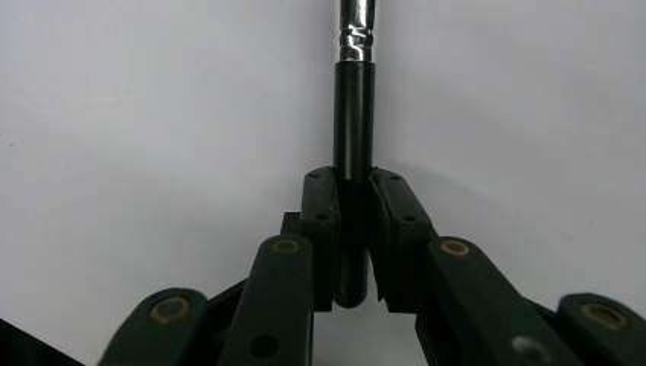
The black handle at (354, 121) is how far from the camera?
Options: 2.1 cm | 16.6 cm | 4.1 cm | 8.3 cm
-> 8.3 cm
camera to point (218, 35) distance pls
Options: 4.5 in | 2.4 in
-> 4.5 in
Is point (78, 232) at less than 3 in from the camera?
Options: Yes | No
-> No
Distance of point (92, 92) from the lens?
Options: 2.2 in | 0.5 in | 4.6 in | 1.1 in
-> 4.6 in
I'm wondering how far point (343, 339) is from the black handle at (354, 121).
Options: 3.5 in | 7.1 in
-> 3.5 in
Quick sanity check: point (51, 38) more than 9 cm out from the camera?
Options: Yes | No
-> Yes
